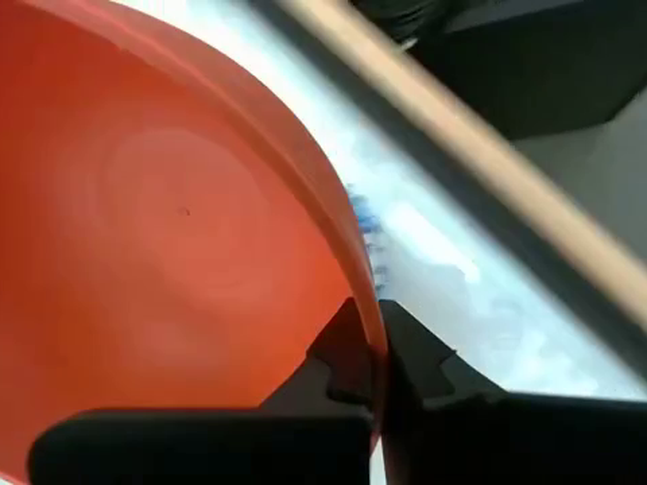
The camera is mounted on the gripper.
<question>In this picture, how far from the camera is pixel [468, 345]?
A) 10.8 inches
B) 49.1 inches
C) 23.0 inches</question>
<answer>A) 10.8 inches</answer>
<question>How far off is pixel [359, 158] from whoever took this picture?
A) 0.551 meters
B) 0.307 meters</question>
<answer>B) 0.307 meters</answer>
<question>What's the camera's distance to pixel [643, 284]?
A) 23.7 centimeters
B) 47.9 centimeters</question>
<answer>A) 23.7 centimeters</answer>
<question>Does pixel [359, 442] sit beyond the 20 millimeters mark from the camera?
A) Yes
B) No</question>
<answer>A) Yes</answer>
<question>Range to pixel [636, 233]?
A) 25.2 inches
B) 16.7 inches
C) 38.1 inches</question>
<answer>C) 38.1 inches</answer>
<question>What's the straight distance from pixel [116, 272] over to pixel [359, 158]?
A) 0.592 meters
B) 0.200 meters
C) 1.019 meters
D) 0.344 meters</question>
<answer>B) 0.200 meters</answer>
